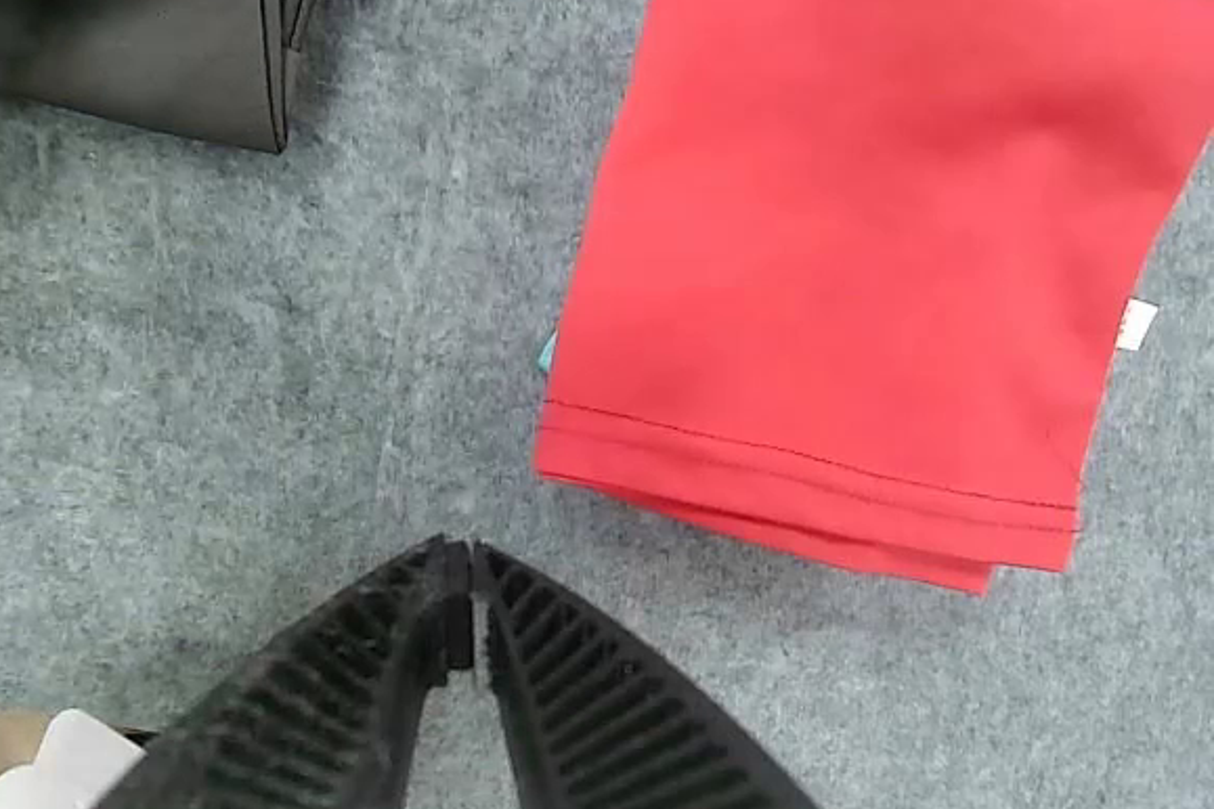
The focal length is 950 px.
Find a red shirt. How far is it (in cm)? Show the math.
Position in the image: (858, 246)
Edge pixels: (604, 153), (1126, 302)
Apparent span = sqrt((1126 - 604)^2 + (302 - 153)^2) = 543 px
Physical span: about 14.4 cm
Depth = focal length * physical span / apparent span = 950 * 14.4 / 543 = 25.2 cm
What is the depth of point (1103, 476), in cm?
37.8
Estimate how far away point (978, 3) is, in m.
0.234
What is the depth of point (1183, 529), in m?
0.396
